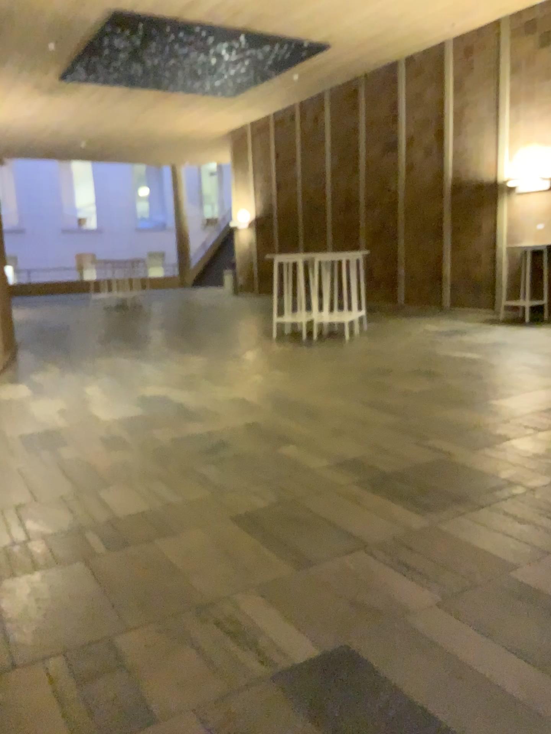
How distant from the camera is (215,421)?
450 centimetres

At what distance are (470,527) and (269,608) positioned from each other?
103 centimetres

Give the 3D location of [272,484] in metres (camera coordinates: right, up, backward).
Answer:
(-0.01, -0.67, -3.27)

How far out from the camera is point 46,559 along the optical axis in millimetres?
2520

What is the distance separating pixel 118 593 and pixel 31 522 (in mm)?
864

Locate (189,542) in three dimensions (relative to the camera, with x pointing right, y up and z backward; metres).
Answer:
(-0.36, -0.78, -2.63)

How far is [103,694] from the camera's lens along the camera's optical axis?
5.67 feet

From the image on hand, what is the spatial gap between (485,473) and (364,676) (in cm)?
178

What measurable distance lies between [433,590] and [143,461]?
2.04 meters

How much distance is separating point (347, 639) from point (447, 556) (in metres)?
0.69

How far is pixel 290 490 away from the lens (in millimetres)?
3174

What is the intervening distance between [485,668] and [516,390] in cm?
340

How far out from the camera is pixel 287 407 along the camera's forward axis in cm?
478

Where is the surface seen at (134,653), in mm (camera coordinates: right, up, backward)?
(-430, -910, -1902)

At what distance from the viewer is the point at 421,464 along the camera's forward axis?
3443 millimetres

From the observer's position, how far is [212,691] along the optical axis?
1.73 m

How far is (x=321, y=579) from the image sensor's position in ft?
7.52

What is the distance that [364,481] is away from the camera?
3238mm
